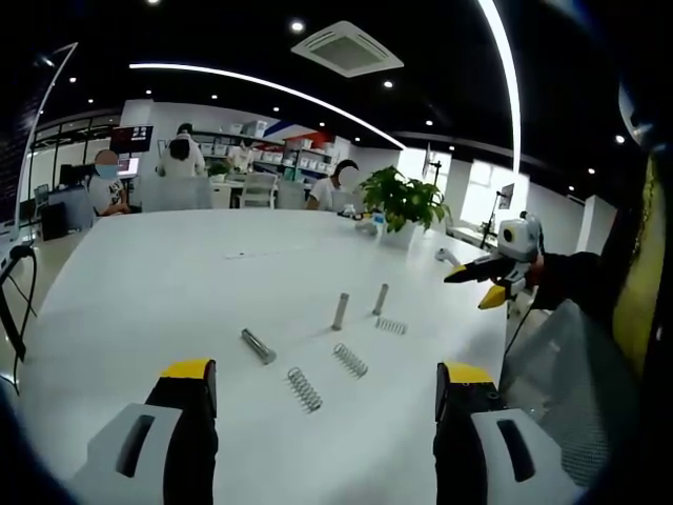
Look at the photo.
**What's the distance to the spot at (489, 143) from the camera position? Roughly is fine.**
124 inches

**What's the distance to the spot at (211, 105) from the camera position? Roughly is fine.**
148 inches

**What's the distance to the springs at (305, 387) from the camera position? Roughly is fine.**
8 inches

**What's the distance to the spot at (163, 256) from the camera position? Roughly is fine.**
16 inches

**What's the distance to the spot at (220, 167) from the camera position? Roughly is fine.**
115 inches

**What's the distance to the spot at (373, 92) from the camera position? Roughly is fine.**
125 inches

